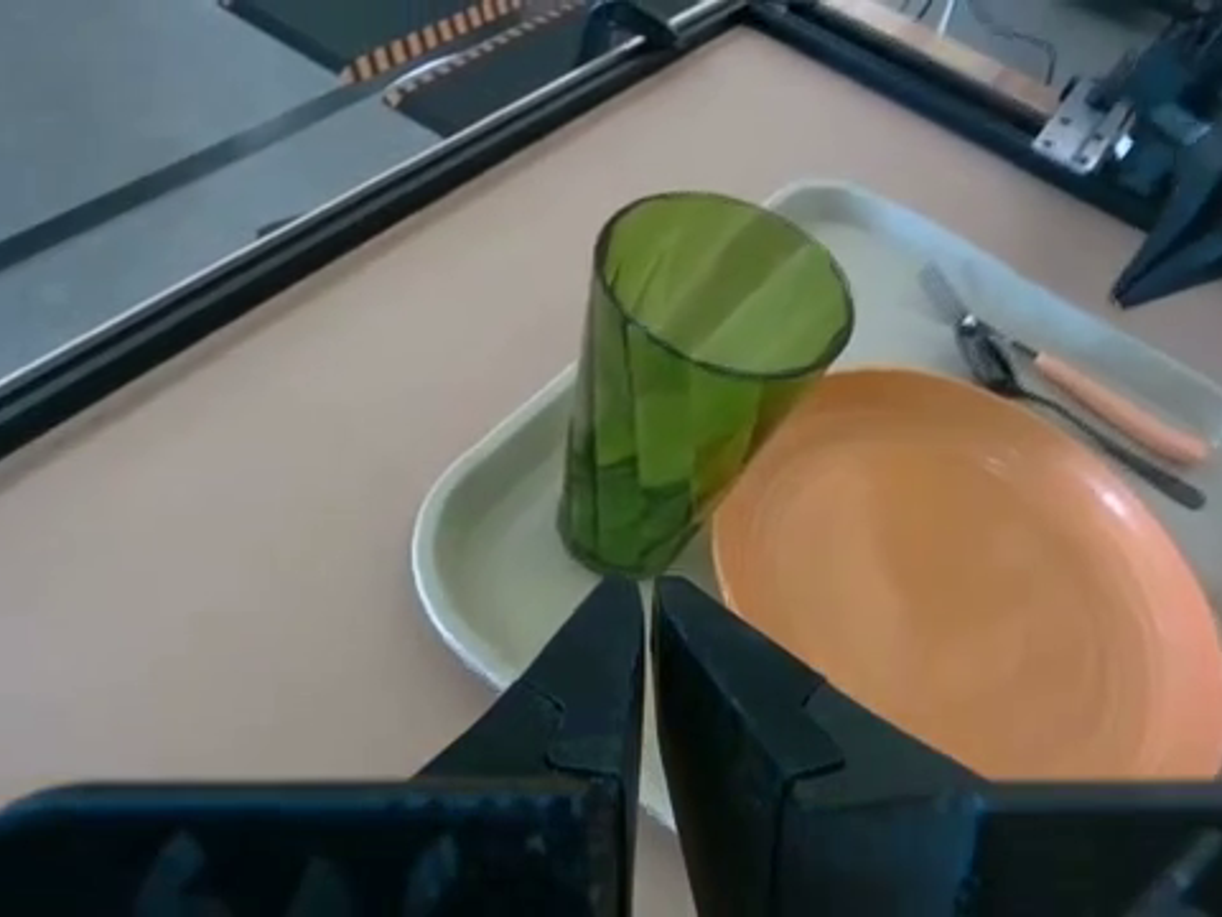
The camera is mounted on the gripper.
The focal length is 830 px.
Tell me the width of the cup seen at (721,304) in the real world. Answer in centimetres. The cup seen at (721,304): about 8.0 centimetres.
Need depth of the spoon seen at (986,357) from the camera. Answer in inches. It's 22.7 inches away.
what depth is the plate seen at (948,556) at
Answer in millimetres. Roughly 441 millimetres.
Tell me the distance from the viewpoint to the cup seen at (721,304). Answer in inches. Depth: 13.4 inches.
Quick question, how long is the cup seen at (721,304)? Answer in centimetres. Best guess, 14.1 centimetres.
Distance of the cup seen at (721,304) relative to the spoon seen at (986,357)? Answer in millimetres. It comes to 328 millimetres.
